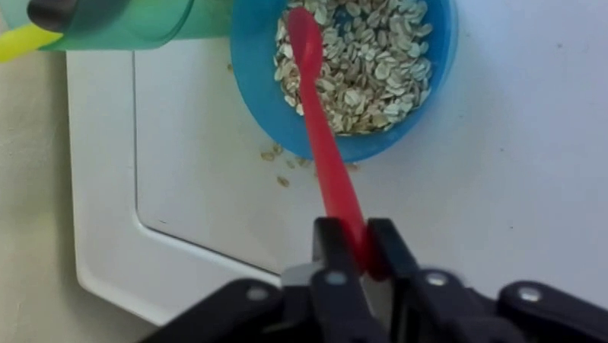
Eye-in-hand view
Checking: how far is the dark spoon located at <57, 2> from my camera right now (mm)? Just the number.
218
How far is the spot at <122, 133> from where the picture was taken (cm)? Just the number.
44.1
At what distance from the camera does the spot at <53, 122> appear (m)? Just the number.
0.538
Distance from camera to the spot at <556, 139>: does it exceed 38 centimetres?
no
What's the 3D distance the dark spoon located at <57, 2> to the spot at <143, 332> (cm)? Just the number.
56.6
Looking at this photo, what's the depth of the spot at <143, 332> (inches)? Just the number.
27.5
